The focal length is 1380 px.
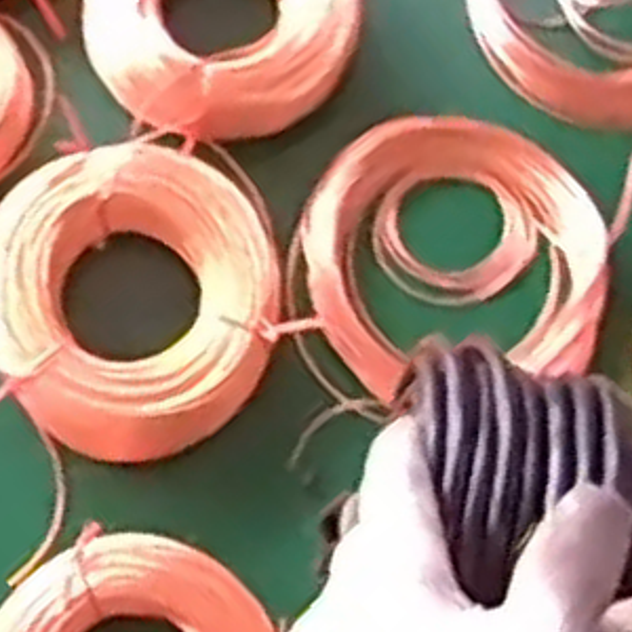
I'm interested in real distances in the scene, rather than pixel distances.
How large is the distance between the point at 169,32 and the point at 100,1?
10.2 cm

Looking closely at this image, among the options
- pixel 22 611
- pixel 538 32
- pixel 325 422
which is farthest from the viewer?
pixel 538 32

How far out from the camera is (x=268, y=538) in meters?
1.618

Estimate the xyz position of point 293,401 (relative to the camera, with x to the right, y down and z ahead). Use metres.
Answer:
(-0.026, 0.099, 1.623)

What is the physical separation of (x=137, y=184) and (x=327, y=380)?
1.065 ft

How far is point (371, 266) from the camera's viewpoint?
1659mm

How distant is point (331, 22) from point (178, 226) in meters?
0.362

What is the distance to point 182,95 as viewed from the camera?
1.700 meters

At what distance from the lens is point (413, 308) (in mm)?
1643

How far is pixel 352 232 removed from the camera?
1.670m

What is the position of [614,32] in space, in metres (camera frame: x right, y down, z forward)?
(0.394, -0.375, 1.819)

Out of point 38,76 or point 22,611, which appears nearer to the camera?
point 22,611

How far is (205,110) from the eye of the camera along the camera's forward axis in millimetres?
1696

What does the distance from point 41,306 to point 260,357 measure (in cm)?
26.5

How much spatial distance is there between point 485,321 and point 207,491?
384 millimetres

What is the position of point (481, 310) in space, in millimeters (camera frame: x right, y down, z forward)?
(195, -7, 1649)

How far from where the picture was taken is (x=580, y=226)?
1694mm

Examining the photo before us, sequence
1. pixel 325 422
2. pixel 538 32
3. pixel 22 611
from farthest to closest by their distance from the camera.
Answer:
pixel 538 32 > pixel 325 422 > pixel 22 611

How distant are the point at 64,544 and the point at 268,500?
0.238m

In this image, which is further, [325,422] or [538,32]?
[538,32]

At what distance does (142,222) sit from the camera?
165.2 centimetres

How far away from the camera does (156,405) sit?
1.592 m

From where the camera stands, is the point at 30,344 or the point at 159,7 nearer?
the point at 30,344
